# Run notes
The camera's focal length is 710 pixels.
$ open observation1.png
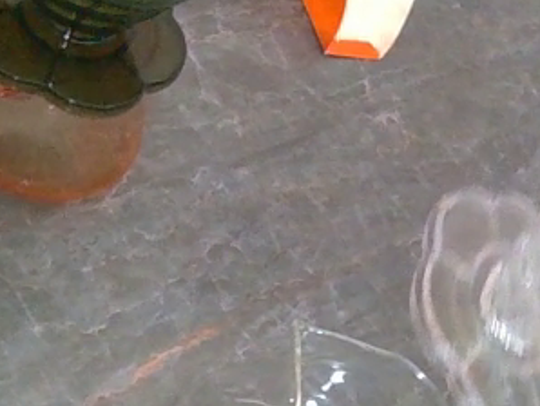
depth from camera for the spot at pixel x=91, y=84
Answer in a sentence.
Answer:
Looking through the camera, the spot at pixel x=91, y=84 is about 295 millimetres away.
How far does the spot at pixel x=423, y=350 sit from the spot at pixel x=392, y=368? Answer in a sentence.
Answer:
The 3D distance between the spot at pixel x=392, y=368 and the spot at pixel x=423, y=350 comes to 28 millimetres.
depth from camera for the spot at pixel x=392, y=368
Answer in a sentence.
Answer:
The camera is separated from the spot at pixel x=392, y=368 by 413 millimetres.
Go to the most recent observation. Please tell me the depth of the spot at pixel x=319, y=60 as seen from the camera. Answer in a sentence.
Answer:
The spot at pixel x=319, y=60 is at a depth of 513 millimetres.
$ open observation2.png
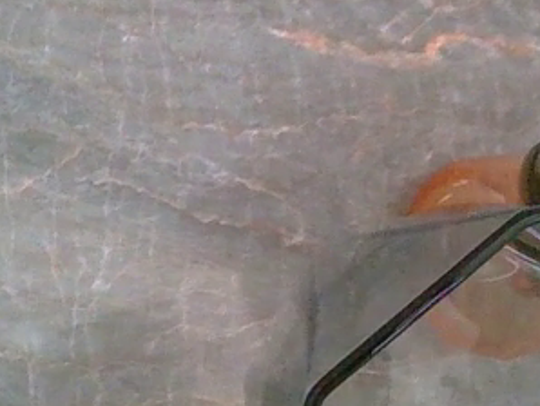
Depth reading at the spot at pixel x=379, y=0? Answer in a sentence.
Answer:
Relative to the camera, the spot at pixel x=379, y=0 sits at a depth of 385 millimetres.
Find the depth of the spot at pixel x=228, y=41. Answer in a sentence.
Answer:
The spot at pixel x=228, y=41 appears at a camera distance of 342 millimetres.
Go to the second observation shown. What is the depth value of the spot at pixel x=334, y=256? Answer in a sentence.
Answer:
Looking through the camera, the spot at pixel x=334, y=256 is about 339 millimetres away.
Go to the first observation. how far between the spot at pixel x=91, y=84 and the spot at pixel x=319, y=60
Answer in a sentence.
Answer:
Measured point to point, the spot at pixel x=91, y=84 and the spot at pixel x=319, y=60 are 249 millimetres apart.
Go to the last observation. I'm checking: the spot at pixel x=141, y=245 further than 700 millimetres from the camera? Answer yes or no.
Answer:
no
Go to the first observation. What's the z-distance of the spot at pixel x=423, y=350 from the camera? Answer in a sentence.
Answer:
The spot at pixel x=423, y=350 lies at roughly 429 millimetres from the camera.
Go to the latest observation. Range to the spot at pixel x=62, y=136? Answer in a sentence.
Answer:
The camera is separated from the spot at pixel x=62, y=136 by 299 millimetres.
